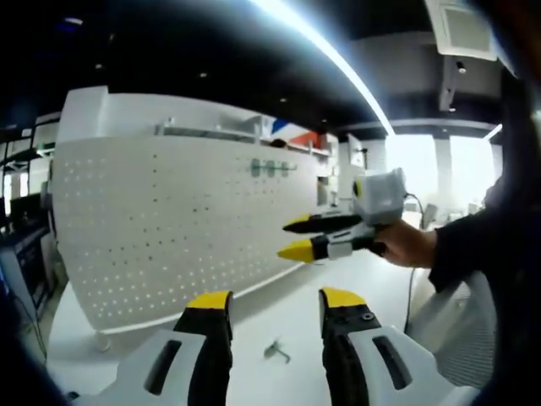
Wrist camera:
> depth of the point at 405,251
19.4 centimeters
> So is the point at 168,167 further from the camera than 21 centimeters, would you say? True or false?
true
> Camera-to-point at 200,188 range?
32.8 centimeters
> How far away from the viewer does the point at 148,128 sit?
199.2 centimeters
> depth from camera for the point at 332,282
46.5 centimeters
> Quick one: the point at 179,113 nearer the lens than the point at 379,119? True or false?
true
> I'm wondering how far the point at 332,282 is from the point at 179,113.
299.3 centimeters
